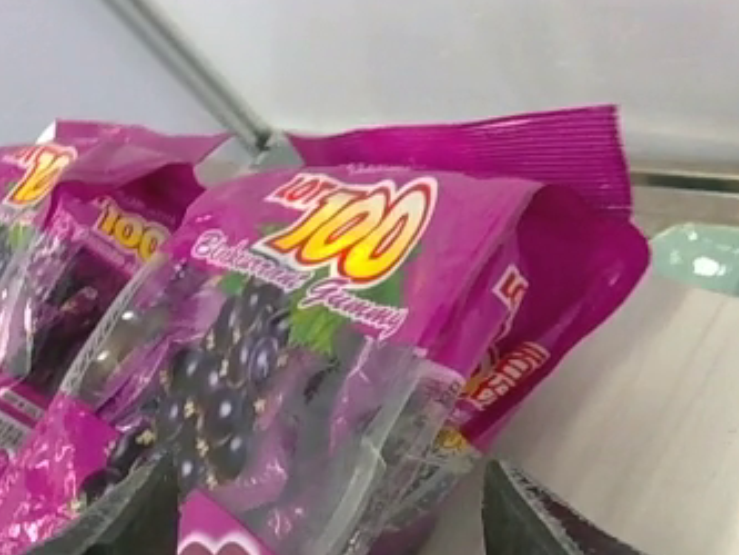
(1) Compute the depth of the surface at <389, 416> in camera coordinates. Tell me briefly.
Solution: It's roughly 0.171 m from the lens.
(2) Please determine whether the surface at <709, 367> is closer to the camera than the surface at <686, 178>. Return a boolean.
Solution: true
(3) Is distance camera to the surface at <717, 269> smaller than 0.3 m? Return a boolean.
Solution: false
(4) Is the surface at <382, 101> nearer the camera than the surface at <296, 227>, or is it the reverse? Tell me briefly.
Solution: the surface at <296, 227>
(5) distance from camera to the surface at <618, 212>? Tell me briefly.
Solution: It's 0.197 m away.
